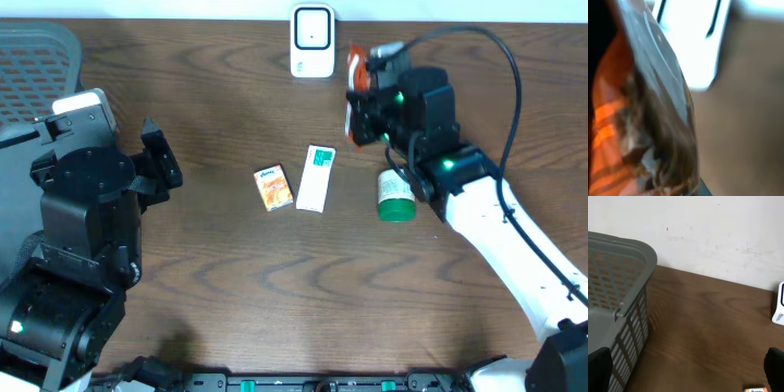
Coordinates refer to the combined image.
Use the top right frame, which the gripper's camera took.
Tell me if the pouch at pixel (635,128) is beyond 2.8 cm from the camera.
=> yes
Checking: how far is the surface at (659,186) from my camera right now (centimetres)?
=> about 6.6 cm
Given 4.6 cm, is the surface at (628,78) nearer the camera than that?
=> no
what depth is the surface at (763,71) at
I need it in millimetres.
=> about 376 mm
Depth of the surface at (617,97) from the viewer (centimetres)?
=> about 6.6 cm
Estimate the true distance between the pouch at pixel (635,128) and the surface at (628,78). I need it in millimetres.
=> about 12 mm
